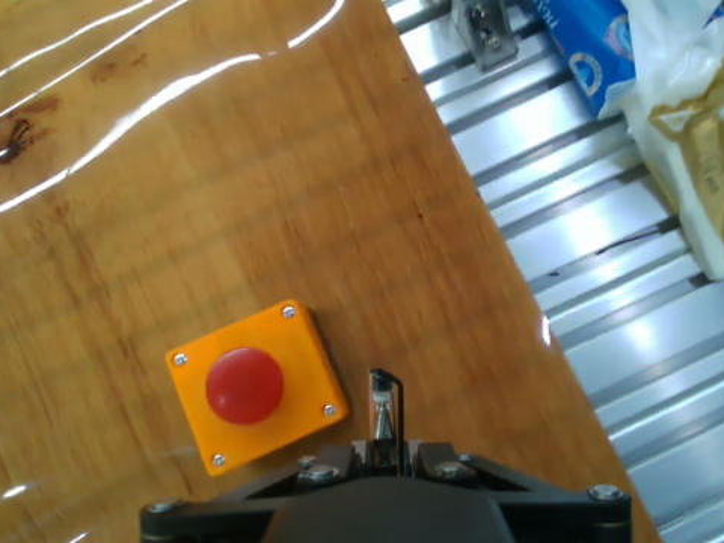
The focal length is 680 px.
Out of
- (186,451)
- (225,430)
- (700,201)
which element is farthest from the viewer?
(186,451)

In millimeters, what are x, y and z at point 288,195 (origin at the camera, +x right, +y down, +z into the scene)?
(-48, -50, 452)

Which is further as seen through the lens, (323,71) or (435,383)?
(323,71)

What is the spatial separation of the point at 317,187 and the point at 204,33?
0.443 feet

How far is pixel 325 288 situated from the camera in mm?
441

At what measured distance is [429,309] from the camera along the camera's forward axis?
0.433 meters

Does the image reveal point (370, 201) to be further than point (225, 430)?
Yes

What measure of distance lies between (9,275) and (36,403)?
8.6 centimetres

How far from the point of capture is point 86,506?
1.423 ft

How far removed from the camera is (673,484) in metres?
0.406

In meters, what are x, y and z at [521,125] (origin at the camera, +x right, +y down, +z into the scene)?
(0.106, -0.097, 0.448)

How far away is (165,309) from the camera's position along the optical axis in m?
0.448

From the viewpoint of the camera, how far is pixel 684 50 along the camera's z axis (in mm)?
386

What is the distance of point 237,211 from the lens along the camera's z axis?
45.4 cm

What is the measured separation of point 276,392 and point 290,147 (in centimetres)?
18.1

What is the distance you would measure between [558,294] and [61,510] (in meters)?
0.338

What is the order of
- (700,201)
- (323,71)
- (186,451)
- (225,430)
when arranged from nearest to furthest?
(225,430) → (700,201) → (186,451) → (323,71)

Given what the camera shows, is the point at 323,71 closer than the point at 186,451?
No

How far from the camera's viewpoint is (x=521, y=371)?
16.59 inches

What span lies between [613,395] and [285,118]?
0.911 ft

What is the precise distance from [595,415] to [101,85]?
391 mm

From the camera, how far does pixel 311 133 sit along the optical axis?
45.7cm

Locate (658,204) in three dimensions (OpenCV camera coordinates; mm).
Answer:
(192, -43, 432)
